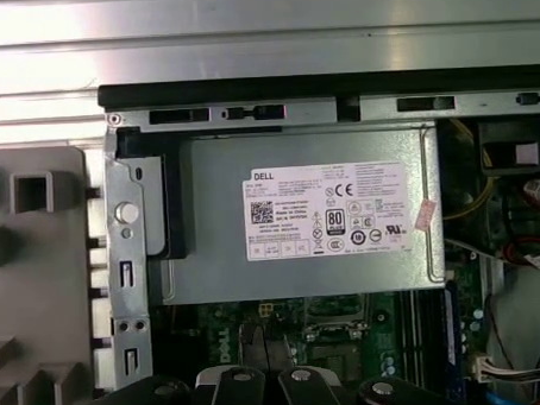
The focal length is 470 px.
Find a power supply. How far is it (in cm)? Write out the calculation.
Location: (307, 217)
Endpoints: (290, 129), (301, 296)
Size in the image = sqrt((301 - 290)^2 + (296 - 129)^2) = 167 px
Actual size ≈ 7.8 cm
Distance = focal length * actual size / size in the image = 470 * 7.8 / 167 = 22.0 cm
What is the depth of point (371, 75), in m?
0.21
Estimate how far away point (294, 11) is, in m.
0.38
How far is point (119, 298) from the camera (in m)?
0.20
